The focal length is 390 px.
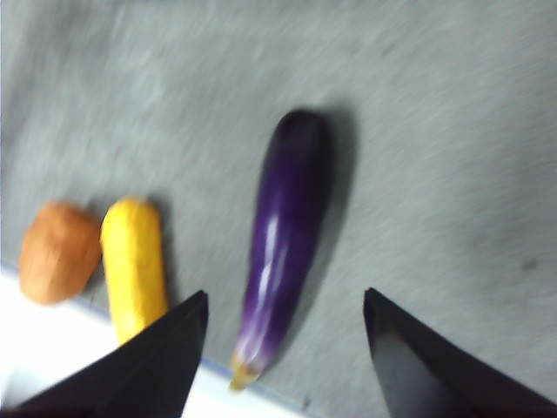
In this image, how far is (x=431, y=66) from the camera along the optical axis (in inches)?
10.32

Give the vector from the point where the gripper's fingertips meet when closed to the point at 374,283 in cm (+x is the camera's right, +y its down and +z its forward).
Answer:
(5.7, 2.0, 13.3)

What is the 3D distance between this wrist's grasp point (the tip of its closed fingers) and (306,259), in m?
0.131

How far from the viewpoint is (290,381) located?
0.887 feet

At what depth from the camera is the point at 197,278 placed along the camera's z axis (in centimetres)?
31.7

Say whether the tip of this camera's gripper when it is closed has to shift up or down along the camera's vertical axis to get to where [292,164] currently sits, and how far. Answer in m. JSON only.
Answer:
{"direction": "up", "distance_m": 0.058}

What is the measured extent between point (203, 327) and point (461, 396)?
7.3 centimetres

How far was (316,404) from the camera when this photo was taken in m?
0.260

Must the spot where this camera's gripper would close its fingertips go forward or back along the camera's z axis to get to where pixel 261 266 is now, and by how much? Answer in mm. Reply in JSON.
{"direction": "forward", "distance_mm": 128}

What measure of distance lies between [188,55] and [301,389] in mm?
295

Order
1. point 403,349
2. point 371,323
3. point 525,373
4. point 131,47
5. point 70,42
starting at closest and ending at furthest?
point 403,349 → point 371,323 → point 525,373 → point 131,47 → point 70,42

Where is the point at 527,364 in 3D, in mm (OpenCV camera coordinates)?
(132, 85, 213)

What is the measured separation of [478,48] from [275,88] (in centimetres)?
14.4

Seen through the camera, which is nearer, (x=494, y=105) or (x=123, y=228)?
(x=494, y=105)

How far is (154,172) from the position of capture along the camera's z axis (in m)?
0.355

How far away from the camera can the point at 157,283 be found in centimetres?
31.5

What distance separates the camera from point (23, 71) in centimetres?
47.1

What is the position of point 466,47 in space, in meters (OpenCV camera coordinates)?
(0.116, -0.103, 0.254)

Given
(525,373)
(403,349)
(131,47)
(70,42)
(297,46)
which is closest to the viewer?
(403,349)

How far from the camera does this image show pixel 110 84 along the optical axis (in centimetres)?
39.9

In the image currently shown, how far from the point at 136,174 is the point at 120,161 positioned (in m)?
0.026

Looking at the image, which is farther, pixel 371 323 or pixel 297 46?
pixel 297 46

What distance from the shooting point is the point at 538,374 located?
211 mm

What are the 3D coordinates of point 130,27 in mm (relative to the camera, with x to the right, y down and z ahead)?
(-158, -183, 400)

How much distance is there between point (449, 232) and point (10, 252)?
44.2 cm

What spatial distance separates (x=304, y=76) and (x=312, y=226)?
12.4cm

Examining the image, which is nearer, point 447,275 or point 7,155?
point 447,275
